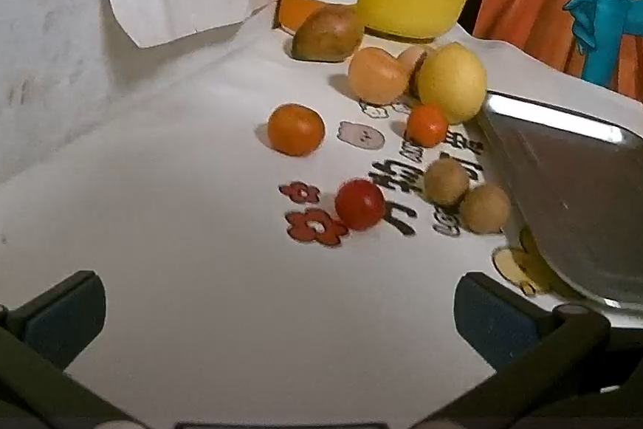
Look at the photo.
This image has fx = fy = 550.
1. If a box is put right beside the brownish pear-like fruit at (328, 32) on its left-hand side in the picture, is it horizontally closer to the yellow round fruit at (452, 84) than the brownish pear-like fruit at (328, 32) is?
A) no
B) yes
A
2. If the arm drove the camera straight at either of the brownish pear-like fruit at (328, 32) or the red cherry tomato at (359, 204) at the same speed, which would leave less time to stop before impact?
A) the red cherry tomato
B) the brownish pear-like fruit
A
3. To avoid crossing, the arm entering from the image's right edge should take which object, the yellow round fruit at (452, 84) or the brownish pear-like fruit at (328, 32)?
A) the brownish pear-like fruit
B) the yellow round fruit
B
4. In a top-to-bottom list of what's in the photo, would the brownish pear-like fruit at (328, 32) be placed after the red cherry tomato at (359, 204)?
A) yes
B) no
B
